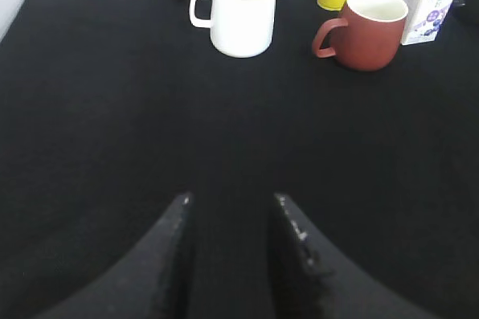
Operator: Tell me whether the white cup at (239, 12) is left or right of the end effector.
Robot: right
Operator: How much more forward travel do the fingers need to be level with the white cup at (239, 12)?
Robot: 40.3 centimetres
